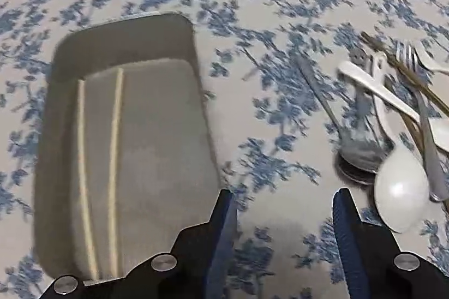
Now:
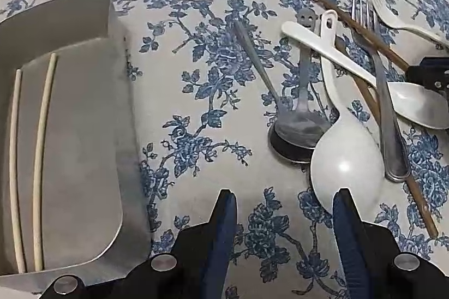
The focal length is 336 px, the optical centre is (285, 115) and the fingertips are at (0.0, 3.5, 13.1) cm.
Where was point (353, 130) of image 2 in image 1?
[406, 159]
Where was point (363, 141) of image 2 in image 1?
[413, 168]
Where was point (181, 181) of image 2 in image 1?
[260, 197]
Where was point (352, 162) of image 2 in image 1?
[404, 185]
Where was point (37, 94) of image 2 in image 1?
[107, 106]
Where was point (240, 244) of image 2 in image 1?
[313, 251]
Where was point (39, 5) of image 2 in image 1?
[113, 22]
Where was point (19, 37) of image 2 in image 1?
[93, 51]
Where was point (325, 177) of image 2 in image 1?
[383, 197]
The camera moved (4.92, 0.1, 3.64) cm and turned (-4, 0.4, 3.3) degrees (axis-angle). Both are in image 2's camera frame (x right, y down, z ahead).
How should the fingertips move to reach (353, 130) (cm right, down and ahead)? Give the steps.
In image 1: (406, 159)
Lens distortion: too large to triangulate
Estimated depth ≈ 20.8 cm
Right of the camera = (x - centre x) · depth / focal length = (353 - 285) · 20.8 / 336 = 4.2 cm
Down from the camera = (y - centre y) · depth / focal length = (130 - 115) · 20.8 / 336 = 0.9 cm
From the fingertips = (right, down, depth) - fingertips = (4.2, 0.9, 20.8) - (0.0, 3.5, 13.1) = (4.2, -2.6, 7.7) cm
Would the fingertips close on that exact spot? no
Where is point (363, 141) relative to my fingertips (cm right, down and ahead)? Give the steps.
In image 1: (413, 168)
Lens distortion: too large to triangulate
Estimated depth ≈ 20.5 cm
Right of the camera = (x - centre x) · depth / focal length = (363 - 285) · 20.5 / 336 = 4.8 cm
Down from the camera = (y - centre y) · depth / focal length = (141 - 115) · 20.5 / 336 = 1.6 cm
From the fingertips = (right, down, depth) - fingertips = (4.8, 1.6, 20.5) - (0.0, 3.5, 13.1) = (4.8, -1.9, 7.4) cm
Would the fingertips close on that exact spot? no
